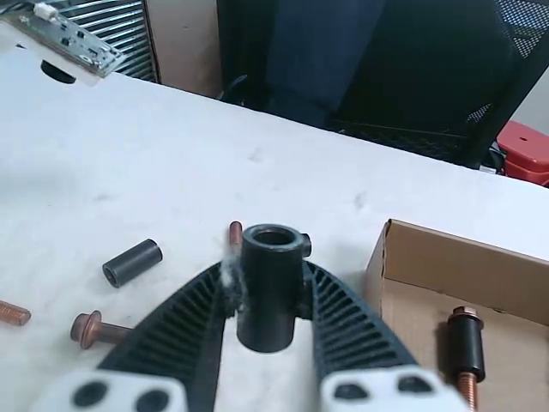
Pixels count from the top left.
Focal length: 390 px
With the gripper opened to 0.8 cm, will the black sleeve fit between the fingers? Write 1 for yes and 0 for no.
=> 0
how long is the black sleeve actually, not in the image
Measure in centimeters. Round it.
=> That's around 4 cm.
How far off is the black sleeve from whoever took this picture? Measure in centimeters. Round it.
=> About 12 cm.
